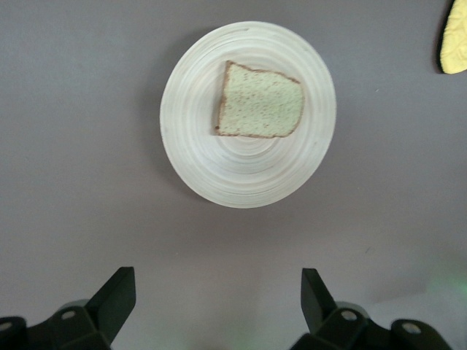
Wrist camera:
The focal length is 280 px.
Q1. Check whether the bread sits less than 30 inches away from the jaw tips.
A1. Yes.

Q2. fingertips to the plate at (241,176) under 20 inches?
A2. Yes.

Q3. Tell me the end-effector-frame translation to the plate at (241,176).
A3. 0.8 inches right, 1.4 inches up and 13.8 inches forward.

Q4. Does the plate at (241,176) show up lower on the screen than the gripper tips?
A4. No.

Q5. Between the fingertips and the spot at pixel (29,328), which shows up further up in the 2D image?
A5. The fingertips.

